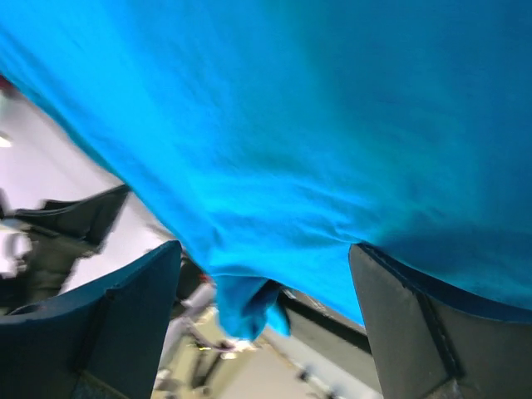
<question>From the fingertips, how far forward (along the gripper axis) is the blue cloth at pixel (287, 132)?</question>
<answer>About 17 mm, forward only.</answer>
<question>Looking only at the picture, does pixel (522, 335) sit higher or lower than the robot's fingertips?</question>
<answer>Pixel (522, 335) is lower in the picture.</answer>
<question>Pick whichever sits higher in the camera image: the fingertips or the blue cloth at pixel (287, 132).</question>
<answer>In the camera image, the blue cloth at pixel (287, 132) appears higher than the fingertips.</answer>
